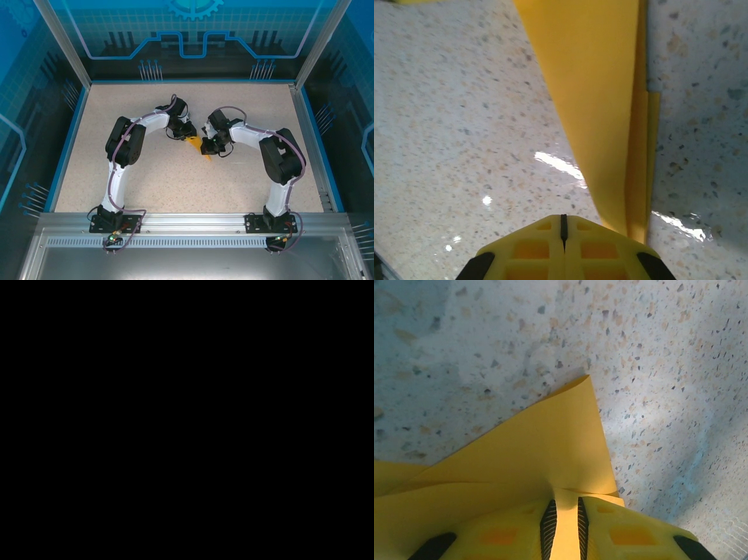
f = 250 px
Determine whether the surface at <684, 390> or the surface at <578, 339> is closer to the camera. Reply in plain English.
Of the surface at <684, 390> and the surface at <578, 339>, the lower depth value goes to the surface at <578, 339>.
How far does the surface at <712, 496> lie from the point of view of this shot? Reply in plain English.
The surface at <712, 496> has a depth from the camera of 206mm.
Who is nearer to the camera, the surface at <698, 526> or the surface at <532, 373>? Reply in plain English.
Depth-wise, of the surface at <698, 526> and the surface at <532, 373>, the nearer is the surface at <532, 373>.
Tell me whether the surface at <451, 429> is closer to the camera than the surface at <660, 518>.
Yes.
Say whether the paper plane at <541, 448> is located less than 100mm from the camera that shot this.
Yes.
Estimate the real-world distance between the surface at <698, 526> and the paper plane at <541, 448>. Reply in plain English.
Going straight from the surface at <698, 526> to the paper plane at <541, 448> covers 207mm.
